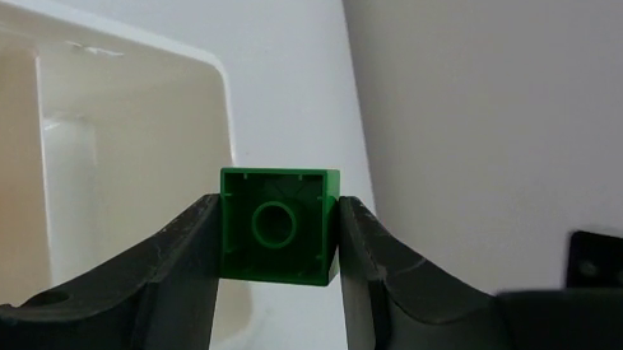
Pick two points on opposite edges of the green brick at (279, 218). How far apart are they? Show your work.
True size ≈ 3.1 cm
Edges: (278, 282), (280, 170)
Size in the image = √((280 - 278)² + (282 - 170)²) = 112 px
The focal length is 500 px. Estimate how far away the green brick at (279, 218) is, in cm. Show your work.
Depth = focal length × true size / size in the image = 500 × 3.1 / 112 = 13.8 cm
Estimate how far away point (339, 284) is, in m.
0.53
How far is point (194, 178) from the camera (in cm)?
25.6
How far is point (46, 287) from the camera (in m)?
0.18
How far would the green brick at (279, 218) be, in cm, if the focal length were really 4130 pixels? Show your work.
Depth = focal length × true size / size in the image = 4130 × 3.1 / 112 = 114.3 cm
